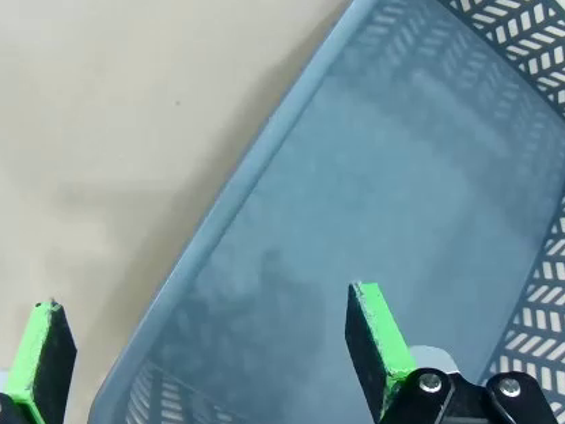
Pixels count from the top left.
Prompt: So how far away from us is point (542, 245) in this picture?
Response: around 304 mm

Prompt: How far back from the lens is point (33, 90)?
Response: around 222 mm

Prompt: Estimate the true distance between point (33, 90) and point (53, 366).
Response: around 163 mm

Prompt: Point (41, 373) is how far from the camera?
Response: around 101 mm

